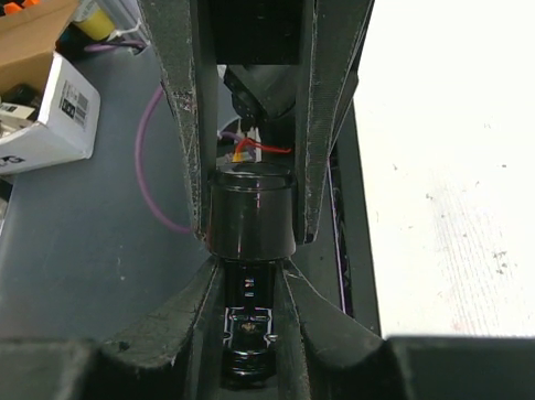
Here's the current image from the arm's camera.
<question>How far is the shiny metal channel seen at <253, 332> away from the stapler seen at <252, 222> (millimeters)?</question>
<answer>Best guess: 33 millimeters.</answer>
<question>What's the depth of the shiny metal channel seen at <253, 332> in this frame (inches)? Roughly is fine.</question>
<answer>The shiny metal channel seen at <253, 332> sits about 5 inches away.</answer>
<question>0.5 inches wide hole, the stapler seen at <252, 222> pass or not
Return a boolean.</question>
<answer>False</answer>
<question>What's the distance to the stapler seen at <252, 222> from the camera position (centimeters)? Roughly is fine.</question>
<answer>The depth is 12 centimeters.</answer>
